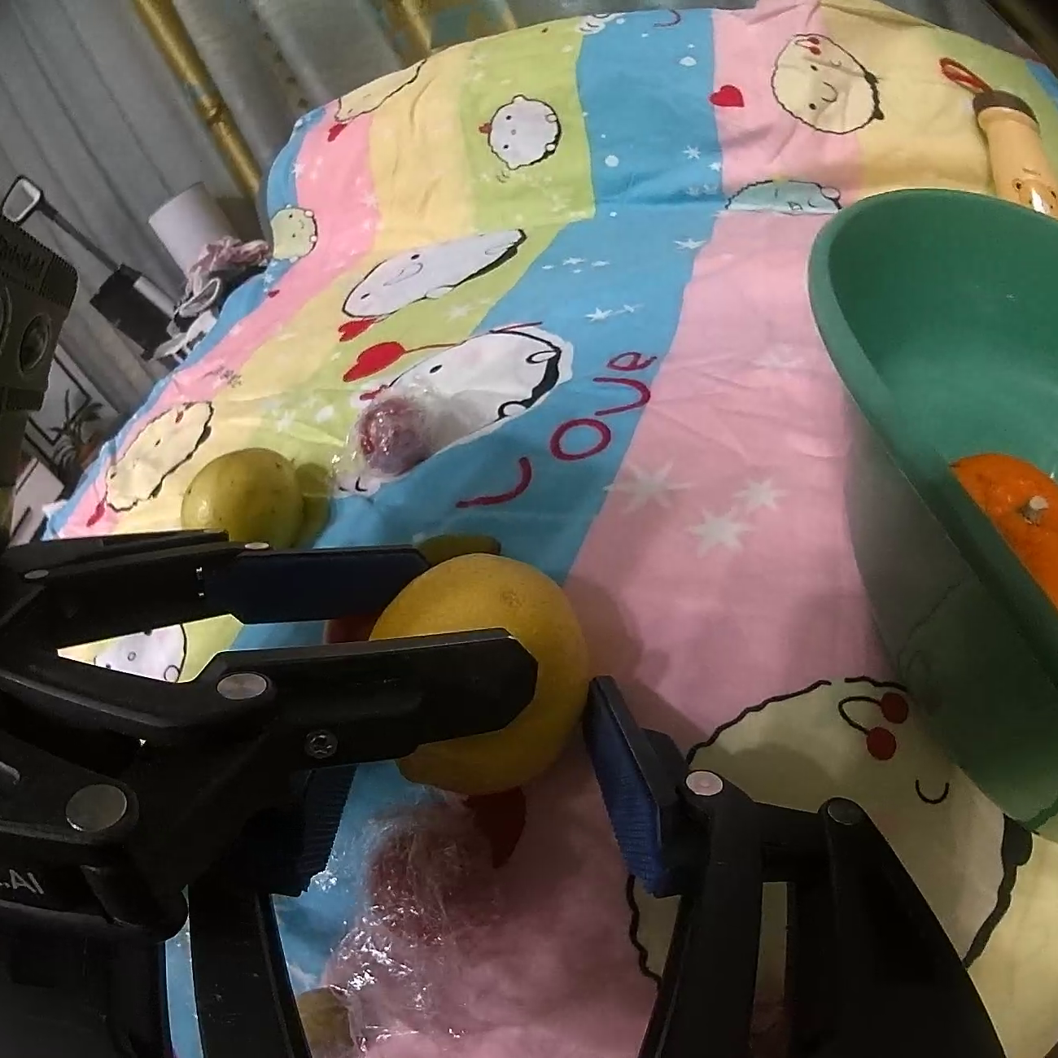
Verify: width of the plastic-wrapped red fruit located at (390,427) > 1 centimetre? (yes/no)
Yes.
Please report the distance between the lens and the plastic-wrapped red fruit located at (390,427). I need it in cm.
Approx. 19 centimetres.
